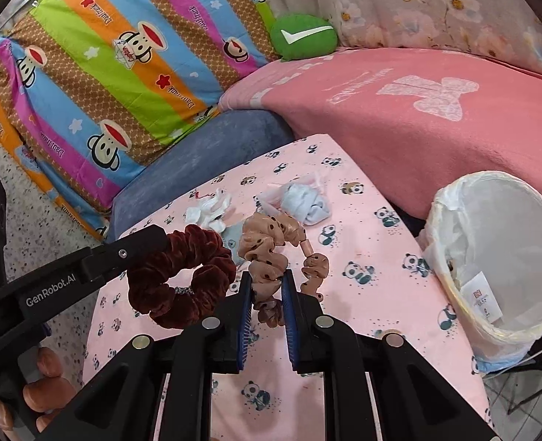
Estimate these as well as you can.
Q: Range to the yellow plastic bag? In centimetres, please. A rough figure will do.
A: No yellow plastic bag in this image
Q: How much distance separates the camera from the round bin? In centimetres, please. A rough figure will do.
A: 19 cm
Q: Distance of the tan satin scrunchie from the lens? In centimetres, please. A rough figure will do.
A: 12 cm
